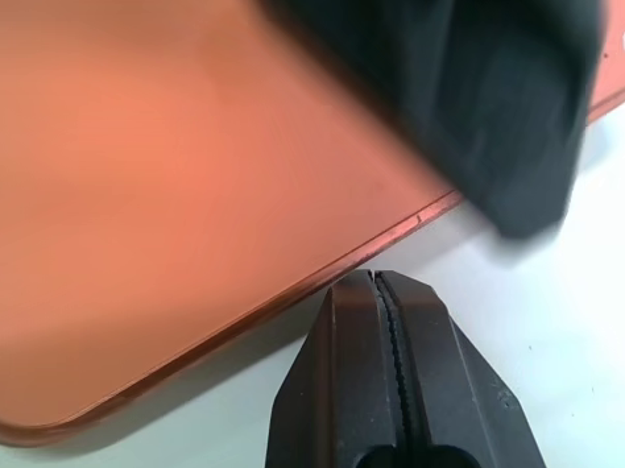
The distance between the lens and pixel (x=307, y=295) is 9.0 cm.
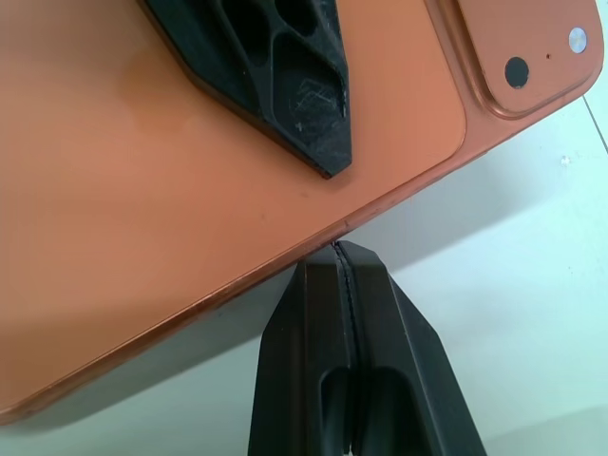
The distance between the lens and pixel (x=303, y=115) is 6.9 cm.
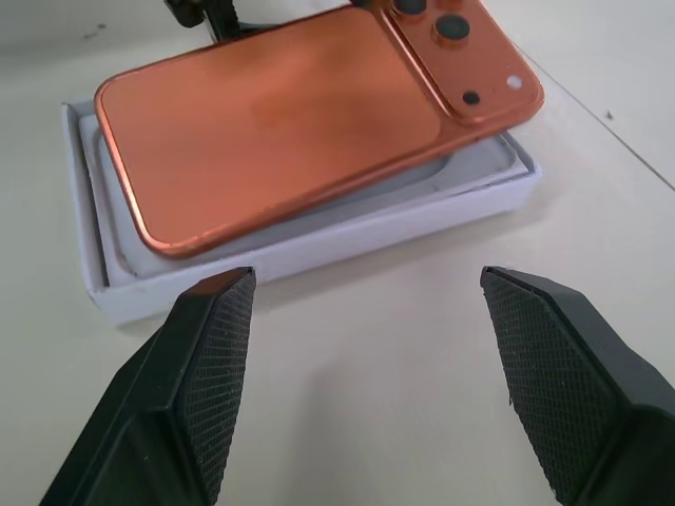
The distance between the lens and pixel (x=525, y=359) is 8.0 cm.
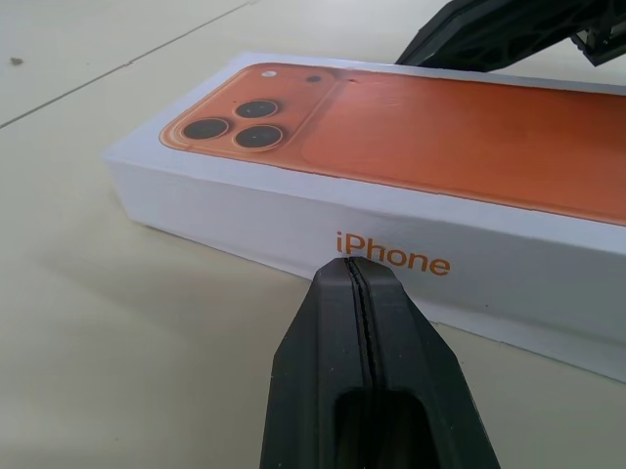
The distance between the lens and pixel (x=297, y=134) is 11.7 cm.
